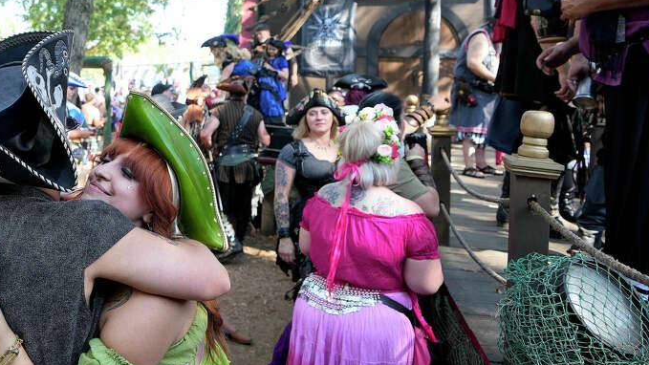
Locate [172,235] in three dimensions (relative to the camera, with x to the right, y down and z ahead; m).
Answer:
(-0.46, 0.16, 1.64)

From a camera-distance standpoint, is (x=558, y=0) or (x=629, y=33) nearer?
(x=629, y=33)

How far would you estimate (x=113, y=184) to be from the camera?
5.13ft

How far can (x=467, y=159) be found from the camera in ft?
28.1

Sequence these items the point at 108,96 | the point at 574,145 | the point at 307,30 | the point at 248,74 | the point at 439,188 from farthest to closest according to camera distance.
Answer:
1. the point at 307,30
2. the point at 108,96
3. the point at 248,74
4. the point at 439,188
5. the point at 574,145

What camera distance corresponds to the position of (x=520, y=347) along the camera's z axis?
1780 mm

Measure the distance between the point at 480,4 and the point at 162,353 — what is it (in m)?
14.9

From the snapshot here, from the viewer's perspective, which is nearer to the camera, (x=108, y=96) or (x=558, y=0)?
(x=558, y=0)

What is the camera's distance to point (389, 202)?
3.01 metres

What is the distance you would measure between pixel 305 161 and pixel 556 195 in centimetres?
215

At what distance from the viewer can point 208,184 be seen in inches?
64.8

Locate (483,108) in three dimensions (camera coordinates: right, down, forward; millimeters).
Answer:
(2324, -1094, 8131)

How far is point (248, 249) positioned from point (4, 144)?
6861mm

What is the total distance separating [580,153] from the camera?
447 cm

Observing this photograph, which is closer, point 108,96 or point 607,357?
point 607,357

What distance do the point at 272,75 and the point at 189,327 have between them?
7.20 metres

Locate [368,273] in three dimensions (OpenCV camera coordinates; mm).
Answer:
(234, 491, 2970)

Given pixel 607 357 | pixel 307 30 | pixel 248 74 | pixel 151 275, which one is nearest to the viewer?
pixel 151 275

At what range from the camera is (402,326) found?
2943 millimetres

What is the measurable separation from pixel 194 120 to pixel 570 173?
4683 mm

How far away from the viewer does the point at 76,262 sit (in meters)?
1.28

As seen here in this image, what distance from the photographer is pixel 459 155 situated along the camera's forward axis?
11.8m

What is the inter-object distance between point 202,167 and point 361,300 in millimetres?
1657
